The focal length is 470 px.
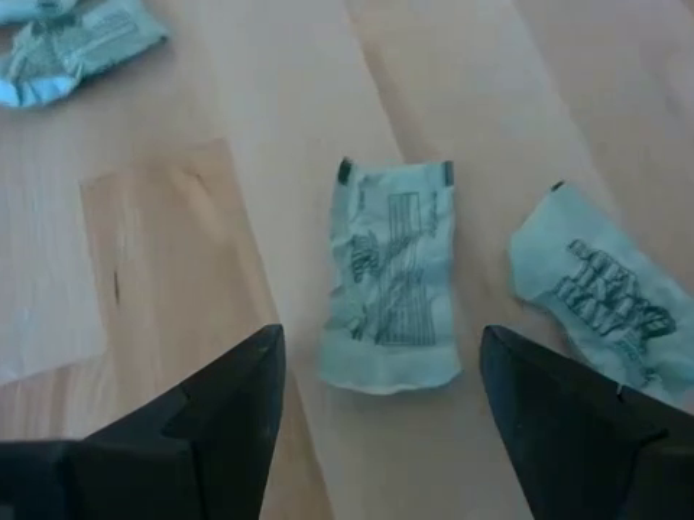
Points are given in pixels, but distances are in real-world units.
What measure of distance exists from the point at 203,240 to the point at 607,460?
0.099m

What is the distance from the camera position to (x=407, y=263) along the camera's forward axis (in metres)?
0.114

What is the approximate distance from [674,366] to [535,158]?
0.058 meters

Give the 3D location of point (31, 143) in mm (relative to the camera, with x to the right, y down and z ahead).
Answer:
(-90, -33, 132)

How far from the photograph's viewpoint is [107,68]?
0.136 metres

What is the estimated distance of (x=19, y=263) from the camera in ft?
0.402

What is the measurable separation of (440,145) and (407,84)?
0.067ft

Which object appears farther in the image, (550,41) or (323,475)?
(550,41)

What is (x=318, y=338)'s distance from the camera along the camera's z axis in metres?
0.113

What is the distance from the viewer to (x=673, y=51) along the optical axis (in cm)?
12.9

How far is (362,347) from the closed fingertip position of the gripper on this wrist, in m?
0.005

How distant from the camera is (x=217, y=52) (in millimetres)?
136

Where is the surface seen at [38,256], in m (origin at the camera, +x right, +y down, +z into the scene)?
(-0.082, -0.001, 0.123)

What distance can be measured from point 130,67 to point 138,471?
0.128 m

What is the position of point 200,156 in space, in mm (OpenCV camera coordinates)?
(-40, -28, 128)

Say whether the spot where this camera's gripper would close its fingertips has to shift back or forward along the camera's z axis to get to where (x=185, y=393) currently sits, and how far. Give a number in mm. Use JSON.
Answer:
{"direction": "back", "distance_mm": 39}

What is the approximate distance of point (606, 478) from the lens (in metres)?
0.064

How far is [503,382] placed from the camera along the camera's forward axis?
9.4cm

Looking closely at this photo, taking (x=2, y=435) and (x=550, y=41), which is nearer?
(x=2, y=435)

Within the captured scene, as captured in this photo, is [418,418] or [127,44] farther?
[127,44]

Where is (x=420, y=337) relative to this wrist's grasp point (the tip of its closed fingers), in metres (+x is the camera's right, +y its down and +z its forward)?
(0.008, -0.002, 0.001)

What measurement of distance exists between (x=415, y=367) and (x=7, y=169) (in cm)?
12.4

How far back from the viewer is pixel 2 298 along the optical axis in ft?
0.395

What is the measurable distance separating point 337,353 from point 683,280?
0.280 feet

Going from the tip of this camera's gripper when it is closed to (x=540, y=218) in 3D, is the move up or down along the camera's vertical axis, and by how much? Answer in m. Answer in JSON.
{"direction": "up", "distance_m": 0.030}
